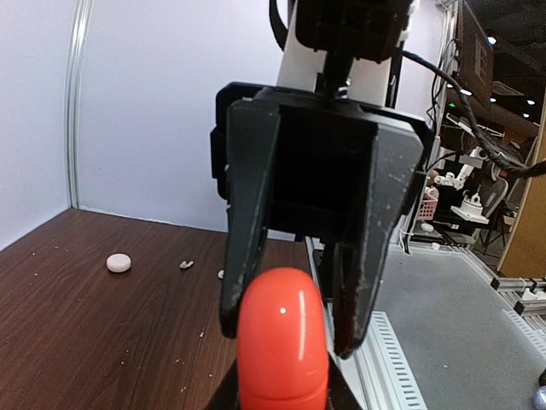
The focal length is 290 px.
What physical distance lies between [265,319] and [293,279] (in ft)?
0.047

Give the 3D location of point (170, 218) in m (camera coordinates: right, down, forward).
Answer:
(-0.314, 0.012, 0.777)

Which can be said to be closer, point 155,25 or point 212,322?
point 212,322

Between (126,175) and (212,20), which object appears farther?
(126,175)

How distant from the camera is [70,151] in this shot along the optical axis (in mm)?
686

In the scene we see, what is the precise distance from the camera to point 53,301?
36.0cm

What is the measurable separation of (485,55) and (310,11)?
0.840 metres

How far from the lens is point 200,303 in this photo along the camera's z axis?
452 millimetres

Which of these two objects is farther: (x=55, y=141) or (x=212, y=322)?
(x=55, y=141)

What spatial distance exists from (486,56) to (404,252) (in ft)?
2.055

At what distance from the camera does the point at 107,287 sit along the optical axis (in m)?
0.433

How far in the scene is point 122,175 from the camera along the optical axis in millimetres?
734

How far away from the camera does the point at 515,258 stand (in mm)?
2162

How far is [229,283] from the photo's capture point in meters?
0.073

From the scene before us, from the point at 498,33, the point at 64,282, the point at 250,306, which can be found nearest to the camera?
the point at 250,306

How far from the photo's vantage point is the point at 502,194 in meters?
1.225

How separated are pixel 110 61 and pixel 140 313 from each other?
2.195 ft

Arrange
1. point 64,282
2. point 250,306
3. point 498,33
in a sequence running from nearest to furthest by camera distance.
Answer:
point 250,306
point 64,282
point 498,33

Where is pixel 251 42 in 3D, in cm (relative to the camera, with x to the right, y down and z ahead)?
(-7.3, -42.6, 62.5)

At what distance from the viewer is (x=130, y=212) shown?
77.1 cm

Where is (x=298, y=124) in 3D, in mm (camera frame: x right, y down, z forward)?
(7, -35, 109)

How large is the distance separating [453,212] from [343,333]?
136.1 cm

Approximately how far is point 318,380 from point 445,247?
0.939 meters
